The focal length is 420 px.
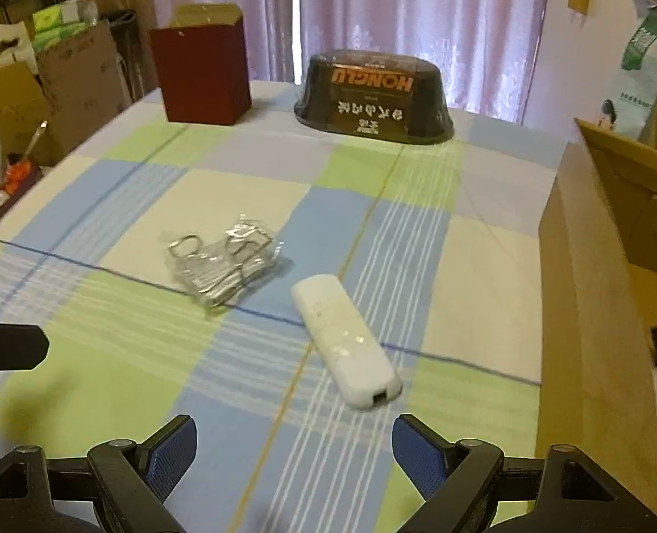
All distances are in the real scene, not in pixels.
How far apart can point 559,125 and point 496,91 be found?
0.447m

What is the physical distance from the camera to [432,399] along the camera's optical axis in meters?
0.263

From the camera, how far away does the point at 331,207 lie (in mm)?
407

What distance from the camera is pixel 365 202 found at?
1.363ft

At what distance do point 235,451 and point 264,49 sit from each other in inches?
59.26

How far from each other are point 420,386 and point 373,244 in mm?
141

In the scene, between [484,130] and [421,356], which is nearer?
[421,356]

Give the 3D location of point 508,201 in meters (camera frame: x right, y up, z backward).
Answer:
(0.195, 0.074, -0.432)

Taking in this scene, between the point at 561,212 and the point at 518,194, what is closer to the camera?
the point at 561,212

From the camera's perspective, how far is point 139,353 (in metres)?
0.281

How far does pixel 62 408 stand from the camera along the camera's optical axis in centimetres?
24.2

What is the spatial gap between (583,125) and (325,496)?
353 mm

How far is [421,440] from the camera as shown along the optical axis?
0.372 ft

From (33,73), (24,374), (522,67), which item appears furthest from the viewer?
(522,67)

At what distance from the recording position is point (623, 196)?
332 mm

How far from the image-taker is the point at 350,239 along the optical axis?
375 millimetres

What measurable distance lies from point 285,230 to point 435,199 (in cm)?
15.8

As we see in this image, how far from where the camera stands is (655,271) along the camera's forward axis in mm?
361

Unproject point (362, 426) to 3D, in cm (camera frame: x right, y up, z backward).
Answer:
(2.2, -9.8, -24.8)

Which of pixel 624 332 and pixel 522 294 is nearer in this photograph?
pixel 624 332

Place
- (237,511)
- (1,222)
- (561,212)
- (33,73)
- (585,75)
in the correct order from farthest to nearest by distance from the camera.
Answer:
(33,73)
(585,75)
(1,222)
(561,212)
(237,511)

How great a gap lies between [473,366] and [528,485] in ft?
0.701

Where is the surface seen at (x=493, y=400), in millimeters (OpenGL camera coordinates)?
(113, -87, -263)
